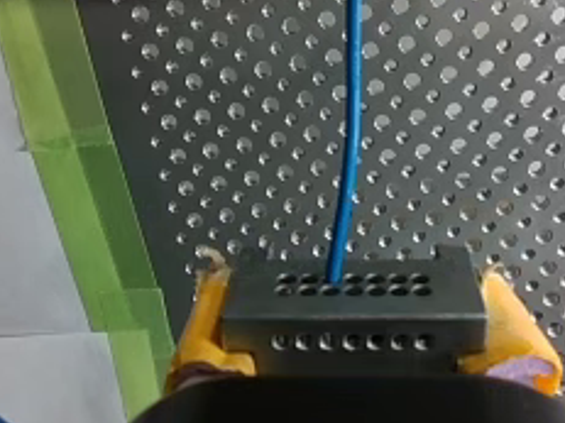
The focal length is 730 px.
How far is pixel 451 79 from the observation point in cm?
39.3

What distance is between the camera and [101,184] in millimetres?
444

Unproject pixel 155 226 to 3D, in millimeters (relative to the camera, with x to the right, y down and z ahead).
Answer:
(-76, 9, 448)

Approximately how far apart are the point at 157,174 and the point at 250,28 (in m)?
0.102

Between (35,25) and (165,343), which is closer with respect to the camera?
(35,25)

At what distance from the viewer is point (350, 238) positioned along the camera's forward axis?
430 mm

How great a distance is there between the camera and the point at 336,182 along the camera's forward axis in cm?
42.4

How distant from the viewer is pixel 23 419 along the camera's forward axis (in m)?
0.517

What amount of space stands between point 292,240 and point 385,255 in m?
0.056

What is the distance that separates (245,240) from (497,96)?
0.168 m

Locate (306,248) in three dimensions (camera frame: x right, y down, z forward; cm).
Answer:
(1.5, 2.2, 43.6)

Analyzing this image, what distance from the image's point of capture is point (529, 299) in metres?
0.426

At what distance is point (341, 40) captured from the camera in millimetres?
394

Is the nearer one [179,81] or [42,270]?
[179,81]

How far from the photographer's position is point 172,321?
1.536 ft

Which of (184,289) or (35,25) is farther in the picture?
(184,289)

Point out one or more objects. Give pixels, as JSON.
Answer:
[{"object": "small grey connector", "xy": [353, 338]}]

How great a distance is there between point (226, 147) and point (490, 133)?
0.489ft
